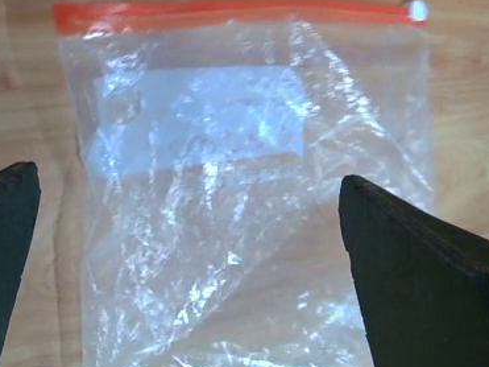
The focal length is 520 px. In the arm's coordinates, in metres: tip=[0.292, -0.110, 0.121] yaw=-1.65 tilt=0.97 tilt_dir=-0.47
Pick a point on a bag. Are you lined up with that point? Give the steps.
Bag: pixel (228, 114)
Where the gripper would land if lowered vertically: (77, 151)
Error right in the image ~ 0.086 m
Error up in the image ~ 0.020 m
Image right, in the arm's axes = (cos(yaw), sin(yaw)) = (cos(-1.65), sin(-1.65)) = (-0.079, -0.997)
Image up, in the arm's axes = (-sin(yaw), cos(yaw)) = (0.997, -0.079)
Move = error right * image right + error up * image up = 0.086 * (-0.079, -0.997) + 0.020 * (0.997, -0.079) = (0.013, -0.087) m
Target = tip + move = (0.292, -0.110) + (0.013, -0.087) = (0.305, -0.197) m
Distance to move = sqrt(0.013**2 + (-0.087)**2) = 0.088 m
Lined up (within 0.02 m)? 0.088 >= 0.02, so no
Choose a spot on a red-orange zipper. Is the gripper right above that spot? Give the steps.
Red-orange zipper: pixel (77, 19)
Where the gripper would land if lowered vertically: (77, 151)
Error right in the image ~ -0.002 m
Error up in the image ~ 0.063 m
Image right, in the arm's axes = (cos(yaw), sin(yaw)) = (cos(-1.65), sin(-1.65)) = (-0.079, -0.997)
Image up, in the arm's axes = (-sin(yaw), cos(yaw)) = (0.997, -0.079)
Move = error right * image right + error up * image up = -0.002 * (-0.079, -0.997) + 0.063 * (0.997, -0.079) = (0.063, -0.003) m
Target = tip + move = (0.292, -0.110) + (0.063, -0.003) = (0.355, -0.113) m
Distance to move = sqrt(0.063**2 + (-0.003)**2) = 0.063 m
Lined up (within 0.02 m)? 0.063 >= 0.02, so no
